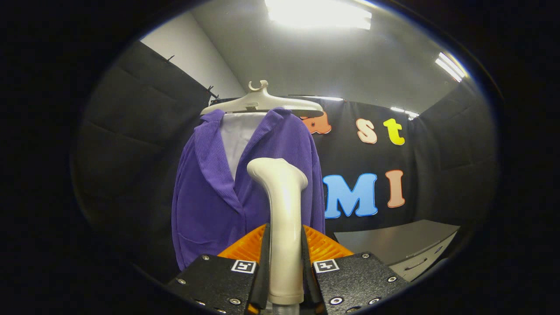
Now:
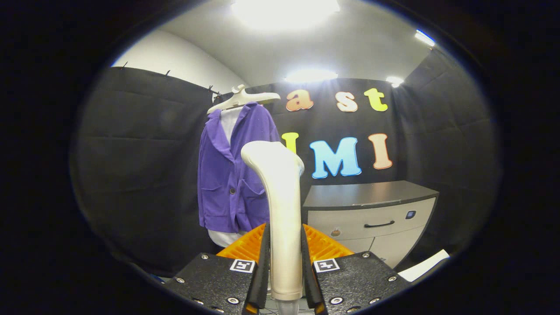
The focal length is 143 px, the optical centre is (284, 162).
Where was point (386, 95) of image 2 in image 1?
[403, 127]
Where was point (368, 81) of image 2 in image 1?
[387, 110]
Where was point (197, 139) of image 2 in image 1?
[179, 150]
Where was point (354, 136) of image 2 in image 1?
[373, 172]
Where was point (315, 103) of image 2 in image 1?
[333, 128]
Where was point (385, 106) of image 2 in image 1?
[402, 140]
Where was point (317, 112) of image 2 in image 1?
[334, 139]
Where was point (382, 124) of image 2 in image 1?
[399, 160]
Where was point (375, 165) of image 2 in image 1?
[389, 204]
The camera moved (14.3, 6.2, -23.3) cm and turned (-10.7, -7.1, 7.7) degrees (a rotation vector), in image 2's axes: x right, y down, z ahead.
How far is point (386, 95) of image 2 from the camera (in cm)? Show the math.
Same point in image 1: (403, 127)
Lens distortion: too large to triangulate
Depth ≈ 88.7 cm
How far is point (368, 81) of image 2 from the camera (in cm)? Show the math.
Same point in image 1: (387, 110)
Lens distortion: too large to triangulate
Depth ≈ 95.0 cm
